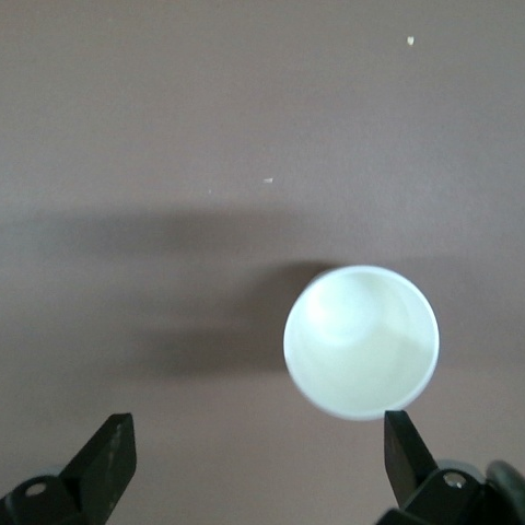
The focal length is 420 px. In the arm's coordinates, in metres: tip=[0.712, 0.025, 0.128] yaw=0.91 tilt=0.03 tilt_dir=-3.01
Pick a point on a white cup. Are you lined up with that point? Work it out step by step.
White cup: at (361, 330)
Spot straight below the gripper: (273, 334)
Offset right in the picture ≈ 0.058 m
Offset up in the picture ≈ 0.003 m
Picture right, in the arm's axes = (cos(yaw), sin(yaw)) = (cos(0.91), sin(0.91)) = (0.614, 0.790)
Picture up, in the arm's axes = (-sin(yaw), cos(yaw)) = (-0.790, 0.614)
Move = offset right × picture right + offset up × picture up = 0.058 × (0.614, 0.790) + 0.003 × (-0.790, 0.614) = (0.033, 0.048) m
Target = tip + move = (0.712, 0.025) + (0.033, 0.048) = (0.745, 0.073) m
Length of the move = √(0.033² + 0.048²) = 0.058 m
Lined up (within 0.02 m)? 0.058 ≥ 0.02, so no
